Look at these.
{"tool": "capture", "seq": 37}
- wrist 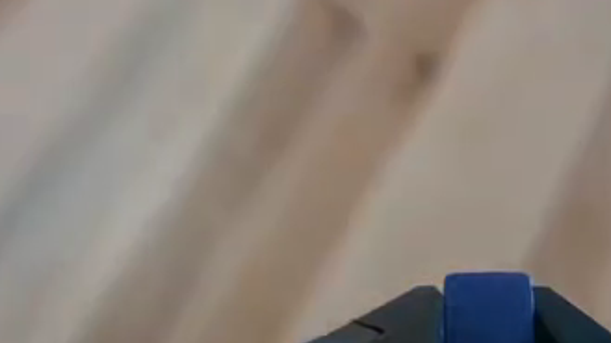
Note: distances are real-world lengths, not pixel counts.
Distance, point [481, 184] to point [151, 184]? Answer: Close to 15.8 centimeters.
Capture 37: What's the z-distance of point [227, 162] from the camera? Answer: The camera is 28.7 centimeters from point [227, 162].
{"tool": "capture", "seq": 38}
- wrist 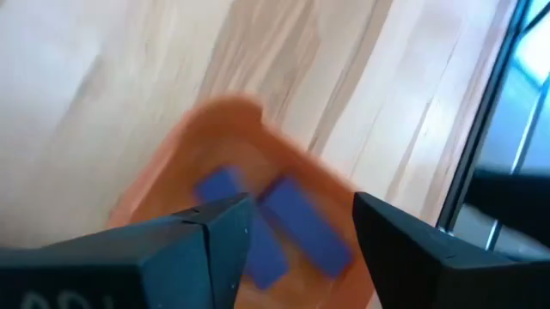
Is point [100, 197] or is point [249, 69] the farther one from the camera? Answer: The farther one is point [249, 69].
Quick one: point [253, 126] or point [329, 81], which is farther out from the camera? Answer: My answer is point [329, 81].
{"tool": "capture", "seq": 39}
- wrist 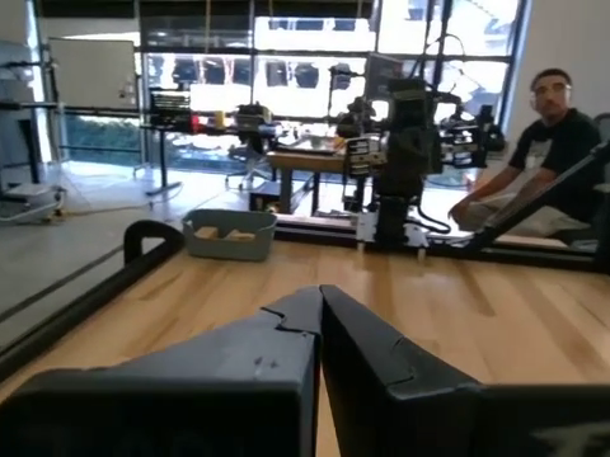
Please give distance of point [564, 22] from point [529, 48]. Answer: Close to 32.6 centimeters.
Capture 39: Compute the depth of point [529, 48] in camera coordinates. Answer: I'd estimate 391.4 centimeters.
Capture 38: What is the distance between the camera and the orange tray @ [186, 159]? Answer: It's 16.0 centimeters away.
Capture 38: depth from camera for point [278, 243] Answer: Its depth is about 17.5 centimeters.
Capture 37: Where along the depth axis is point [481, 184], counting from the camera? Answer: Maybe 30.1 centimeters.
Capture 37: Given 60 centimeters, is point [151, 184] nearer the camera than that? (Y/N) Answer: Y
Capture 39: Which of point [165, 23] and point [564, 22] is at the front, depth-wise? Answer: The nearer one is point [564, 22].
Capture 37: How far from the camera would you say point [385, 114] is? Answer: Somewhere near 30.3 centimeters.
